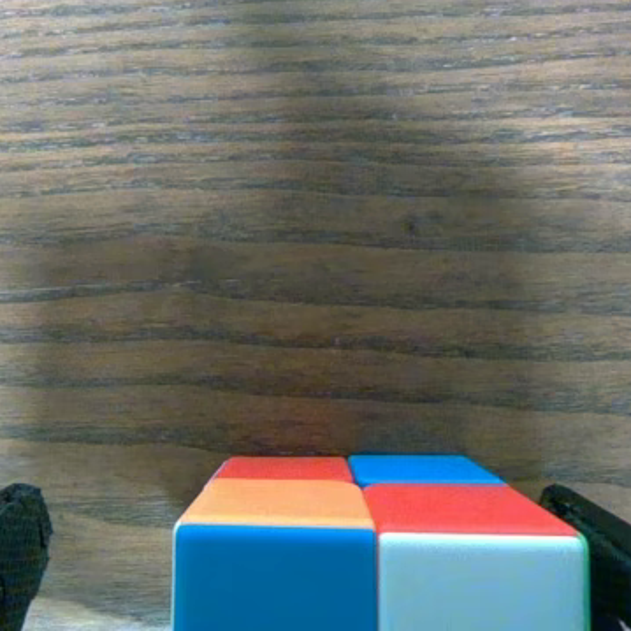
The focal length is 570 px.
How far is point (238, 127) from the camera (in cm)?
12.3
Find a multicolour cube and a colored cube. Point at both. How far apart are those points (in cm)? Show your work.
Multicolour cube: at (373, 542), depth ≈ 6.7 cm
Colored cube: at (482, 559), depth ≈ 6.6 cm
Offset across the image ≈ 1.3 cm
Depth offset = 6.7 − 6.6 = 0.1 cm
Total distance = √(offset across the image² + depth offset²) = √(1.3² + 0.1²) = 1.3 cm
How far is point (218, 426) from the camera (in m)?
0.12
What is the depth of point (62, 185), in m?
0.12
